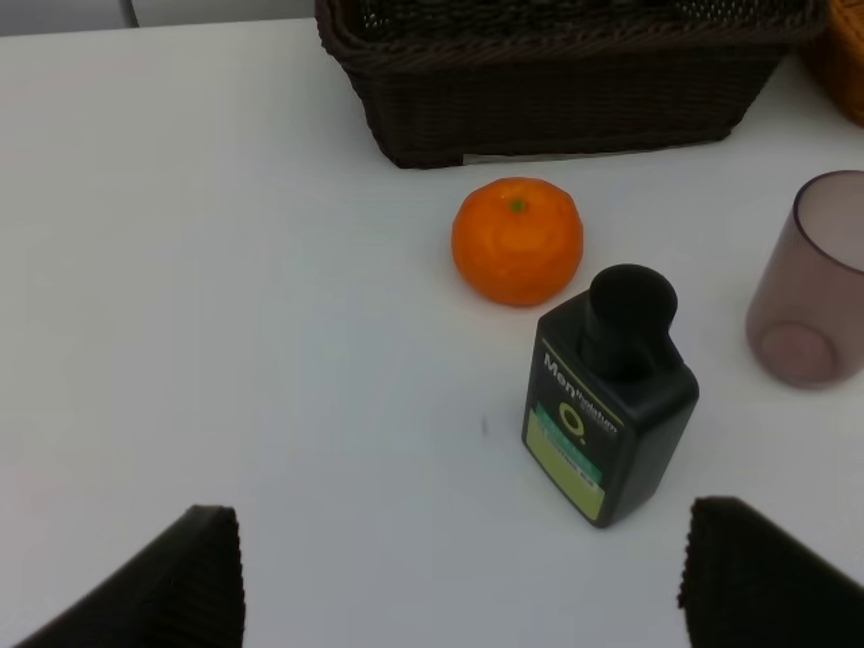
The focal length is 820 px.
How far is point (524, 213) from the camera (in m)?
0.445
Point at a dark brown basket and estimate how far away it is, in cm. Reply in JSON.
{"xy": [454, 77], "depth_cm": 46.9}
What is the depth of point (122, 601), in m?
0.091
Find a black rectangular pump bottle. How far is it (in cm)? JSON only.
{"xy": [613, 392], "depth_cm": 31.5}
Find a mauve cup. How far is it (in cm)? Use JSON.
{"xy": [805, 317], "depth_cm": 39.0}
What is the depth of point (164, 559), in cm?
9.9
